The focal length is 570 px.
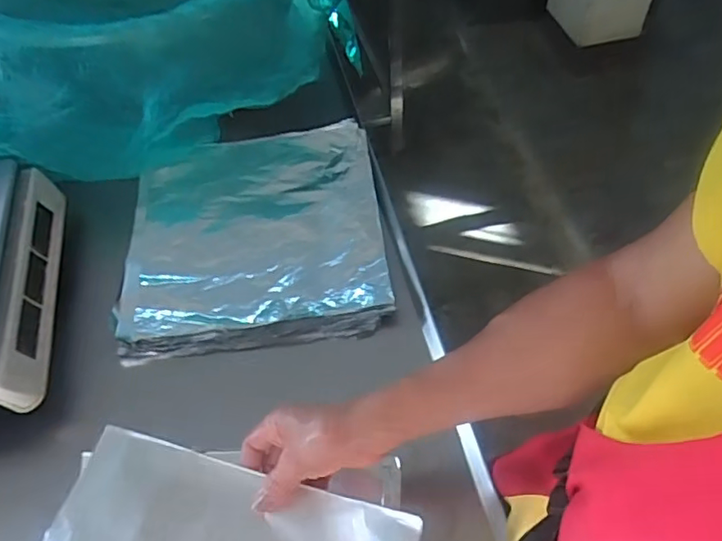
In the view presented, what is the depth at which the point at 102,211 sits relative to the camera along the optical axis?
77.5 centimetres

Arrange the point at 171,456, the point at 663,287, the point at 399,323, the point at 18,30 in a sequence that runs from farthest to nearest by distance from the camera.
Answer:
1. the point at 18,30
2. the point at 399,323
3. the point at 171,456
4. the point at 663,287

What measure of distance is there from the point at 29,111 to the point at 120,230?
18.4 centimetres

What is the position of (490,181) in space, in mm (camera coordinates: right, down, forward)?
(448, -302, 1937)

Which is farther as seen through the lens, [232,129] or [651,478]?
[232,129]

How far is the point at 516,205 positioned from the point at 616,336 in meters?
1.52

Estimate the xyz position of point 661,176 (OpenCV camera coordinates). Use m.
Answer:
(1.045, -0.324, 1.920)

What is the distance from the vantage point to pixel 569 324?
40.7 cm

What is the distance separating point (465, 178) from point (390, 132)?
0.32 m

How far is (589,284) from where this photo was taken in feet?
1.35

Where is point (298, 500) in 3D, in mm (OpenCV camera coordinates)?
(-53, 199, 483)

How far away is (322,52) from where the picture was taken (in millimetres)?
883

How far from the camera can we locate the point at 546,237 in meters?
1.78

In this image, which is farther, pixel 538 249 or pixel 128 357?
pixel 538 249

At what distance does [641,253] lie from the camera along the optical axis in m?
0.39

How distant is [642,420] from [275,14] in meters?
0.73

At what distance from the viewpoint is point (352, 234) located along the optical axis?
739mm

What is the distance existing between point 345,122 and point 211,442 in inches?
18.96

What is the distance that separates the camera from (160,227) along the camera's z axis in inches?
30.47

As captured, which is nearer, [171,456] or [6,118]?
[171,456]

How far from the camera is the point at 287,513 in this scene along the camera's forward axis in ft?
1.57

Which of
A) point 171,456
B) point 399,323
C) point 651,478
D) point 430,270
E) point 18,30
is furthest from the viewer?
point 430,270

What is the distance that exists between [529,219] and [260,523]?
5.031 ft
